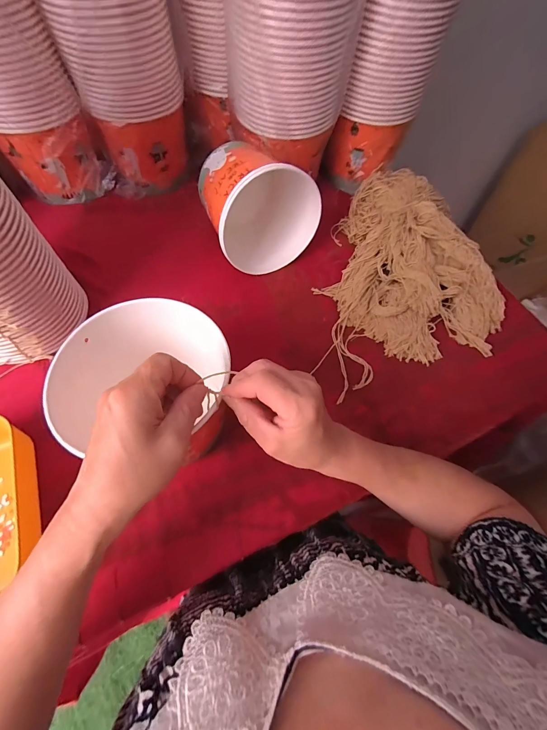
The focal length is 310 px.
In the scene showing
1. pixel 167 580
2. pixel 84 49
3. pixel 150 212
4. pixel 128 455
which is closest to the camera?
pixel 128 455

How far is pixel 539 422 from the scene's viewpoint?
22.14 inches

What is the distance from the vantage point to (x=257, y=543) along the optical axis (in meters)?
0.34

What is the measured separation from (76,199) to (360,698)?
0.77m

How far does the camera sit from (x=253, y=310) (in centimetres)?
48.0

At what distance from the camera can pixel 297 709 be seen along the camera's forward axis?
6.76 inches

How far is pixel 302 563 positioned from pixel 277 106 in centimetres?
58.4

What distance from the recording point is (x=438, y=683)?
6.73 inches

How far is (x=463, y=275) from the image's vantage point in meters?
0.47

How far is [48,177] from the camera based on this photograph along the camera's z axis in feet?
1.78

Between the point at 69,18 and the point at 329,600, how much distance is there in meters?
0.71

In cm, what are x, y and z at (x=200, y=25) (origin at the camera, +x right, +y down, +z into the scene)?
(-11.3, -52.7, 47.6)

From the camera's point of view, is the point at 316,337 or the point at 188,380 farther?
the point at 316,337

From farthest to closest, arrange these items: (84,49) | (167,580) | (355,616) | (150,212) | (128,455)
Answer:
(150,212)
(84,49)
(167,580)
(355,616)
(128,455)

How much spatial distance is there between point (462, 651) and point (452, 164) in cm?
184.9

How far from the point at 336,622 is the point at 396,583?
0.06 meters

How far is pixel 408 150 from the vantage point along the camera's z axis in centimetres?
162.2

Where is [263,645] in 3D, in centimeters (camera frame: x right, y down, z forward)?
(-0.7, 19.7, 21.5)

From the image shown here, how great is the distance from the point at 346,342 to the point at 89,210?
0.55m

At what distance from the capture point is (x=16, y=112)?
444 mm

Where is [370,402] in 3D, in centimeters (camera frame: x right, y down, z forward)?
(13.4, 5.2, 42.4)

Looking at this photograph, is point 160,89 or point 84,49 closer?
point 84,49

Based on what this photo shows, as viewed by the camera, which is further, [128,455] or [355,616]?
[355,616]
